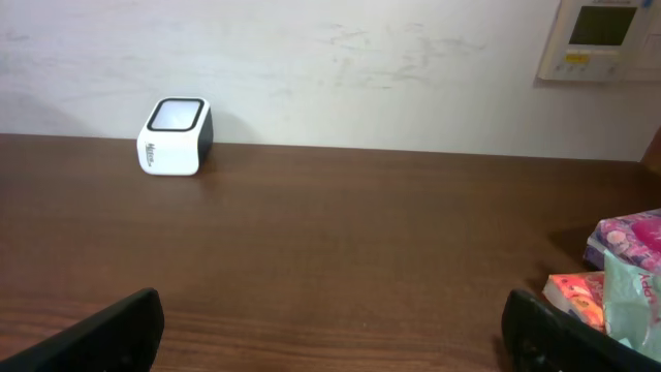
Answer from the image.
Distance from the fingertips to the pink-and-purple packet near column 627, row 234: 37.8 centimeters.
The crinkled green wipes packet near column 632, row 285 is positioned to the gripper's right.
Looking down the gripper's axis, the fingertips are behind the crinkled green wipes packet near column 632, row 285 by 14.4 centimeters.
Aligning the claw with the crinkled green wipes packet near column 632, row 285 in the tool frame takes 24.9 centimeters to the right and 11.7 centimeters down.
